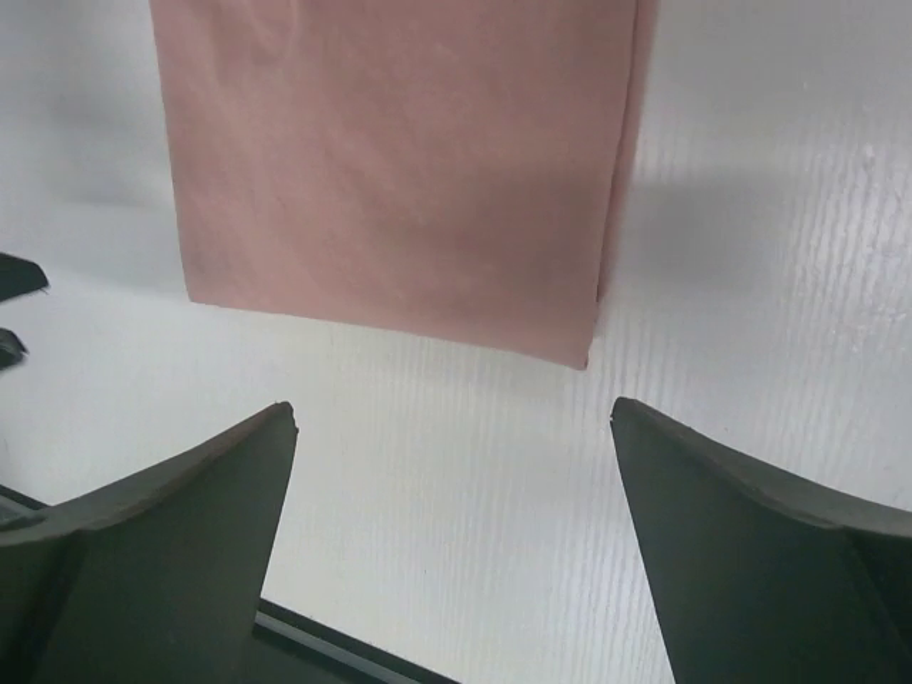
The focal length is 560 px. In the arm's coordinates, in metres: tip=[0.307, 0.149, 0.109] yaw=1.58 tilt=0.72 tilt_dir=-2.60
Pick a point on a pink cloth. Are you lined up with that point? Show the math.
Pink cloth: pixel (401, 164)
Where the gripper would land if it went straight down: (553, 326)
Offset right in the image ~ -0.070 m
Offset up in the image ~ 0.068 m
Image right, in the arm's axes = (cos(yaw), sin(yaw)) = (cos(1.58), sin(1.58)) = (-0.009, 1.000)
Image up, in the arm's axes = (-sin(yaw), cos(yaw)) = (-1.000, -0.009)
Move = offset right * image right + offset up * image up = -0.070 * (-0.009, 1.000) + 0.068 * (-1.000, -0.009) = (-0.067, -0.071) m
Goal = tip + move = (0.307, 0.149) + (-0.067, -0.071) = (0.240, 0.078) m
Distance to move = sqrt((-0.067)**2 + (-0.071)**2) = 0.098 m
Lined up (within 0.02 m)? 0.098 >= 0.02, so no
